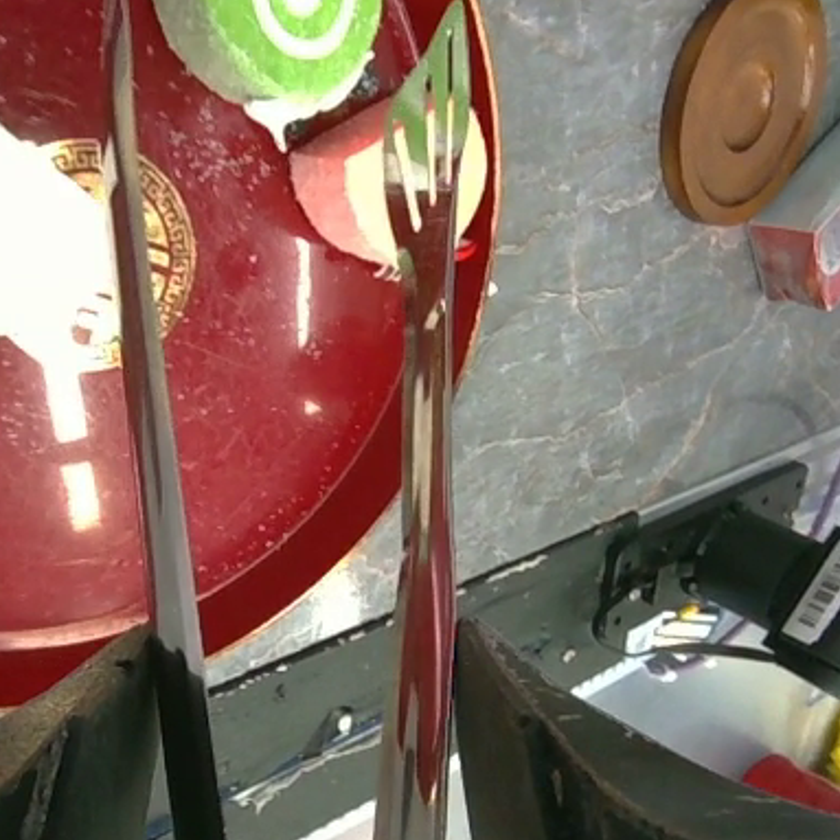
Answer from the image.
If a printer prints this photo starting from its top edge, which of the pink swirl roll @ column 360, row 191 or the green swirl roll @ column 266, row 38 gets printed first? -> the green swirl roll
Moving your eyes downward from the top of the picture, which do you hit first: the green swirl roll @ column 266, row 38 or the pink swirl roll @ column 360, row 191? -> the green swirl roll
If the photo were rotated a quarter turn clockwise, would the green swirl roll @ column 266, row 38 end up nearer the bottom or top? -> top
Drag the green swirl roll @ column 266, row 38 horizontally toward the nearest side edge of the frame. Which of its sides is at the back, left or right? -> right
